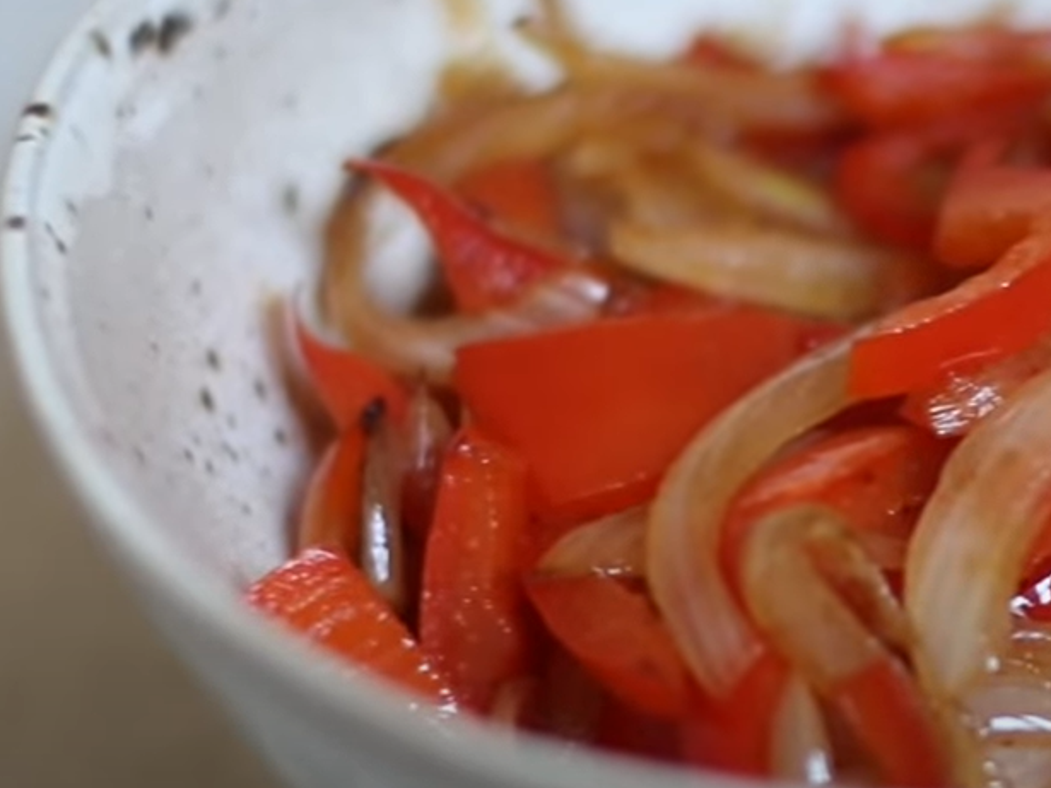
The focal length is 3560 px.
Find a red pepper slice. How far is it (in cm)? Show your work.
Location: (619, 394)
Edge pixels: (487, 429), (807, 339)
Size in the image = √((807 - 487)² + (429 - 339)²) = 332 px
Actual size ≈ 2.8 cm
Distance = focal length · actual size / size in the image = 3560 · 2.8 / 332 = 30.0 cm
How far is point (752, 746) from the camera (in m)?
0.263
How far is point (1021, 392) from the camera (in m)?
0.288
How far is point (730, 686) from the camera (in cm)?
26.5
